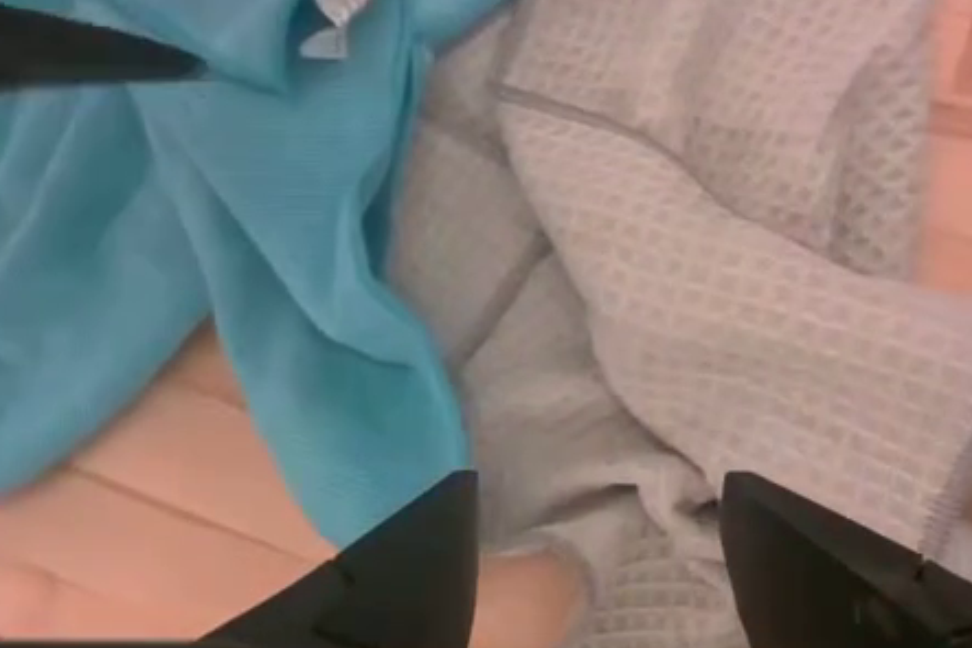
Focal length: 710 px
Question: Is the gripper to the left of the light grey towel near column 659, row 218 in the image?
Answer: yes

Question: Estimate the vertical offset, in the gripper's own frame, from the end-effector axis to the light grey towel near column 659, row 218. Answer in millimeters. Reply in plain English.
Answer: The gripper's vertical error to the light grey towel near column 659, row 218, expressed in its own frame, is 24 mm up.

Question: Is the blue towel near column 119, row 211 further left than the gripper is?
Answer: yes

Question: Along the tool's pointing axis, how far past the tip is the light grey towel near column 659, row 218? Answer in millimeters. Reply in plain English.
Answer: In the gripper's forward direction, the gap from the tips to the light grey towel near column 659, row 218 measures 121 mm.

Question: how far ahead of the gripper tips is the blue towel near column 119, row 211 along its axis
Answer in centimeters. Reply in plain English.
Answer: The blue towel near column 119, row 211 lies ahead of the gripper tips, along the gripper axis, by 18.1 cm.

